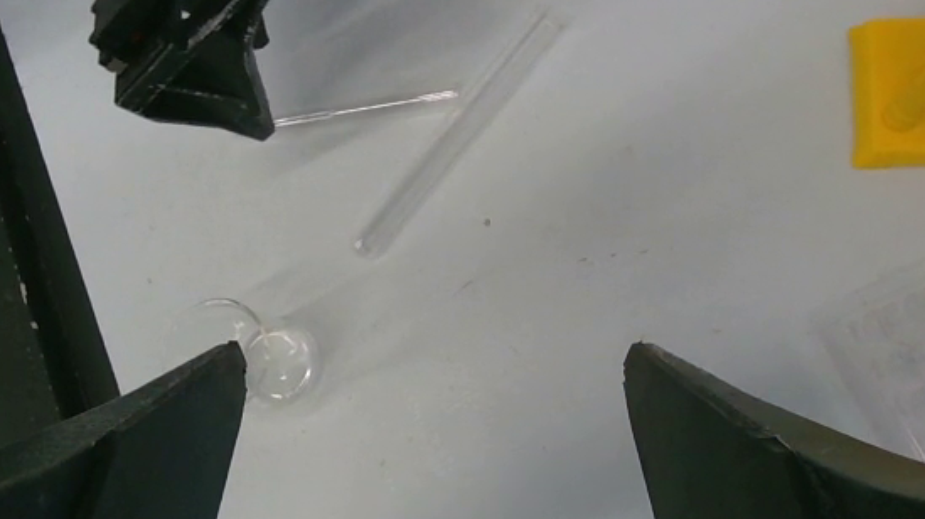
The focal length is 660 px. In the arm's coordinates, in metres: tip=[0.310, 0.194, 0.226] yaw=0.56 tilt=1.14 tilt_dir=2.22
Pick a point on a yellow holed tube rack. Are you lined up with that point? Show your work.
Yellow holed tube rack: at (908, 63)
Going straight down, the gripper lands at: (515, 408)
Gap right in the picture ≈ 0.204 m
Gap up in the picture ≈ 0.164 m
Picture right, in the arm's axes = (cos(yaw), sin(yaw)) = (cos(0.56), sin(0.56)) = (0.847, 0.531)
Picture up, in the arm's axes = (-sin(yaw), cos(yaw)) = (-0.531, 0.847)
Move = gap right · picture right + gap up · picture up = 0.204 · (0.847, 0.531) + 0.164 · (-0.531, 0.847) = (0.086, 0.247) m
New position = tip + move = (0.310, 0.194) + (0.086, 0.247) = (0.396, 0.441) m
Distance to move = √(0.086² + 0.247²) = 0.262 m
Lined up (within 0.02 m)? 0.262 ≥ 0.02, so no
